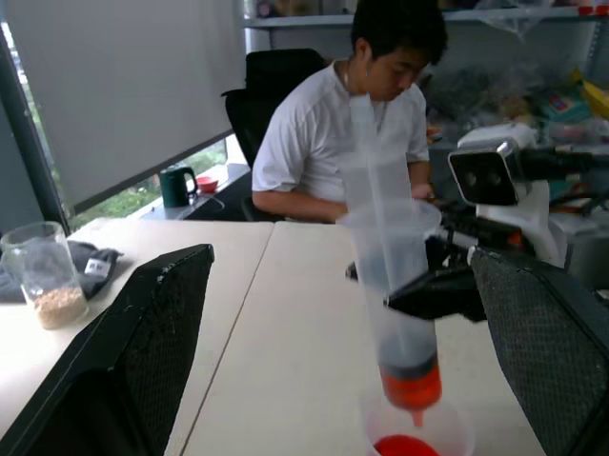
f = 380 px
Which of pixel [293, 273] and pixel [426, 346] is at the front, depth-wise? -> Pixel [426, 346].
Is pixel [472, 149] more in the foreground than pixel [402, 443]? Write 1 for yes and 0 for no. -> 1
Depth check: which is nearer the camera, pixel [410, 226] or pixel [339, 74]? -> Pixel [410, 226].
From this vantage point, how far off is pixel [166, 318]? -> Roughly 7.2 centimeters.
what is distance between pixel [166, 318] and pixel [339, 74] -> Roughly 100.7 centimeters.
